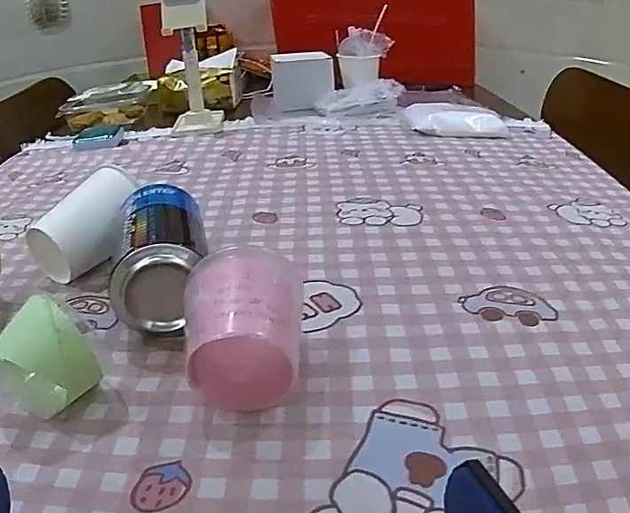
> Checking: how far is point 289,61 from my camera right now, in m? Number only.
0.849
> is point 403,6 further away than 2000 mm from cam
no
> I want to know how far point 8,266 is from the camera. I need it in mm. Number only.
428
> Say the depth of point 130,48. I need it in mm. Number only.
1212
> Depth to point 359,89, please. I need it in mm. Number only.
824
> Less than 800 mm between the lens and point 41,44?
no
